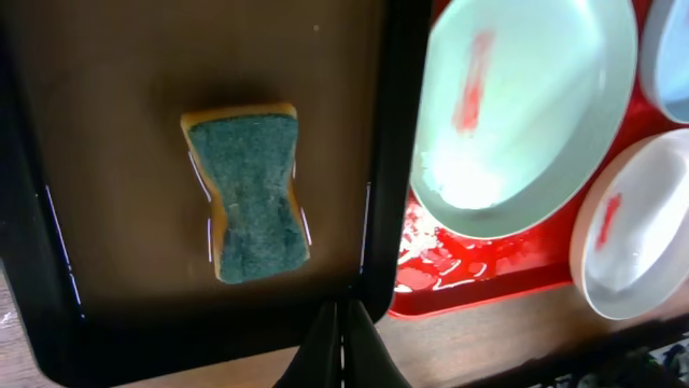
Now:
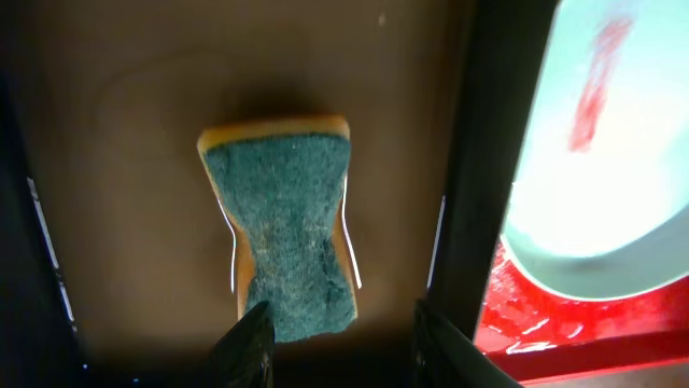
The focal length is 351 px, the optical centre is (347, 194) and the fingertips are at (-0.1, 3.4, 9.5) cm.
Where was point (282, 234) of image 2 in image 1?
[249, 190]
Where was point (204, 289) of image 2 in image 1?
[181, 248]
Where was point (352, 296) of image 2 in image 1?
[304, 240]
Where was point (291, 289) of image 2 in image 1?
[258, 233]
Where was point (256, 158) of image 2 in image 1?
[228, 133]
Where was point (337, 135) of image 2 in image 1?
[287, 115]
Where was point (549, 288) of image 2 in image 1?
[457, 232]
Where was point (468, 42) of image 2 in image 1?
[381, 46]
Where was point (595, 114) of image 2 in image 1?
[477, 99]
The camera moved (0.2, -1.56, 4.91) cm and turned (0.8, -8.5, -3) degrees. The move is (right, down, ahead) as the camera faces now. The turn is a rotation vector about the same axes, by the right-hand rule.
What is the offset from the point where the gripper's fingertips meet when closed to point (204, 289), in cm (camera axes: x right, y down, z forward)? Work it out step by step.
In image 1: (181, 248)
Lens distortion: small
Corrected for the turn = (181, 248) rotated by (-0.8, 8.5, 3) degrees = (238, 243)
Disparity in y = 243 - 289 = -46 px
Pixels from centre = 243 - 194 = 49 px
Depth = (focal length * move down - pixels from centre * move ahead) / disparity = (351 * (-1.56) - 49 * 4.91) / (-46) = (-547.56 - 240.59) / (-46) = -788.15 / (-46) = 17.1 cm
Right of the camera = (x - centre x) * depth / focal length = (204 - 347) * 17.1 / 351 = -7.0 cm
Down from the camera = (y - centre y) * depth / focal length = (289 - 194) * 17.1 / 351 = 4.6 cm
From the fingertips = (right, down, depth) - fingertips = (-7.0, 4.6, 17.1) - (-0.1, 3.4, 9.5) = (-6.9, 1.2, 7.6) cm
Between the fingers? no
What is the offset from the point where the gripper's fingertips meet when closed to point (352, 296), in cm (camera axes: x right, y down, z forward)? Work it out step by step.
In image 1: (304, 240)
Lens distortion: small
Corrected for the turn = (304, 240) rotated by (-0.8, 8.5, 3) degrees = (354, 244)
Disparity in y = 244 - 296 = -52 px
Pixels from centre = 244 - 194 = 50 px
Depth = (focal length * move down - pixels from centre * move ahead) / disparity = (351 * (-1.56) - 50 * 4.91) / (-52) = (-547.56 - 245.5) / (-52) = -793.06 / (-52) = 15.3 cm
Right of the camera = (x - centre x) * depth / focal length = (352 - 347) * 15.3 / 351 = 0.2 cm
Down from the camera = (y - centre y) * depth / focal length = (296 - 194) * 15.3 / 351 = 4.4 cm
From the fingertips = (right, down, depth) - fingertips = (0.2, 4.4, 15.3) - (-0.1, 3.4, 9.5) = (0.3, 1.0, 5.8) cm
Between the fingers? no
